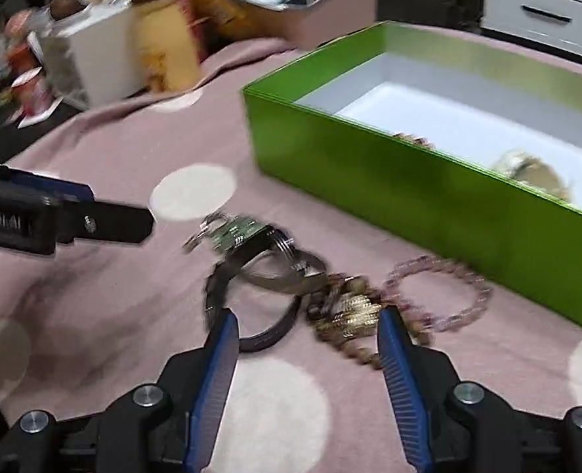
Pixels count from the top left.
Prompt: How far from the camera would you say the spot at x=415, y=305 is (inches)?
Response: 8.5 inches

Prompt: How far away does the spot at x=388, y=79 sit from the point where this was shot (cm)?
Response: 41.3 centimetres

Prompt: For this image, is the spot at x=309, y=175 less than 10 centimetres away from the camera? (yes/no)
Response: no

